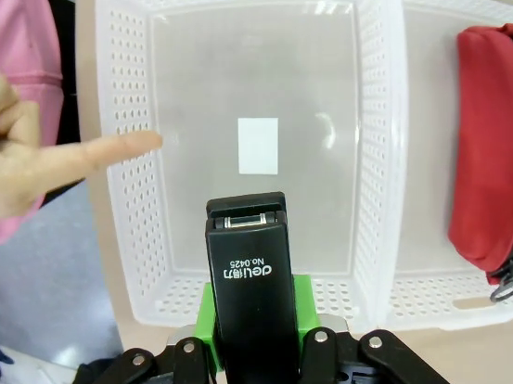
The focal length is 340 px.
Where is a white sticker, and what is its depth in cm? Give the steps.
Location: (258, 147)
Edges: (257, 118), (257, 173)
Size in pixels = 173 − 118 = 55 px
Actual size ≈ 5.0 cm
Distance = focal length × actual size / size in pixels = 340 × 5.0 / 55 = 30.9 cm
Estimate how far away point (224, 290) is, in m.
0.112
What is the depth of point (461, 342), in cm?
32.8
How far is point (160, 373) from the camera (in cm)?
9.6
